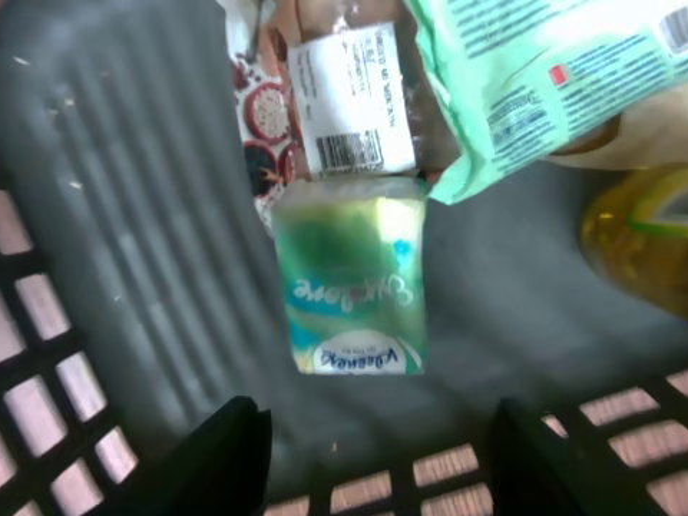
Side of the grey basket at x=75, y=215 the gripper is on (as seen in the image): right
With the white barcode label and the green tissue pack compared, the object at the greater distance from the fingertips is the white barcode label.
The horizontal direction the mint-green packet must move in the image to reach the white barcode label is left.
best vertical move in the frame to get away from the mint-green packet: down
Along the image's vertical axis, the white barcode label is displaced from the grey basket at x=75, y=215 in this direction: up.
